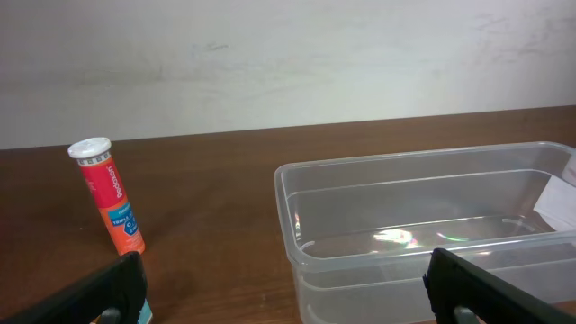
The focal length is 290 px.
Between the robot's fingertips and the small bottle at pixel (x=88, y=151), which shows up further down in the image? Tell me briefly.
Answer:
In the image, the robot's fingertips appear further down.
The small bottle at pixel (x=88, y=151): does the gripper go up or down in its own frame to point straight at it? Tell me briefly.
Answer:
Shift down.
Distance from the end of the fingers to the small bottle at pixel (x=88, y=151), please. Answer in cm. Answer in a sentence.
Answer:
Distance from the claw tips to the small bottle at pixel (x=88, y=151) is estimated at 24.2 cm.
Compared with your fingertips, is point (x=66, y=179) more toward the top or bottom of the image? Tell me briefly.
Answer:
Point (x=66, y=179) is closer to the top edge than the fingertips.
